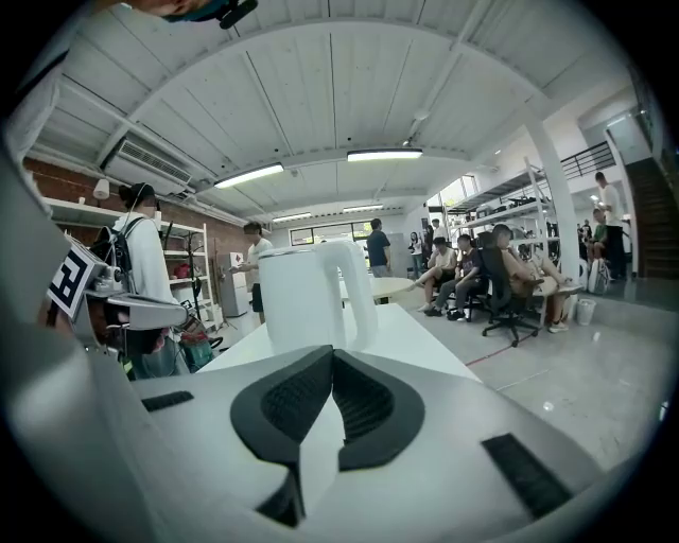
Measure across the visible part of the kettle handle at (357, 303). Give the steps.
Actual size ≈ 14.2 cm
Opposite edges: (339, 242), (369, 342)
Apparent size = √((369 - 339)² + (342 - 242)²) = 104 px
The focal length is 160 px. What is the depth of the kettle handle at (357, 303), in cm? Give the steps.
Distance = focal length · actual size / apparent size = 160 · 14.2 / 104 = 21.8 cm
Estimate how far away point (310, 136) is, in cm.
186.0
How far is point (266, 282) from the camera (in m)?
0.21
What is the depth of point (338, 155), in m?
2.20
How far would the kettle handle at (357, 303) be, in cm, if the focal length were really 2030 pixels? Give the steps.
Distance = focal length · actual size / apparent size = 2030 · 14.2 / 104 = 277.2 cm
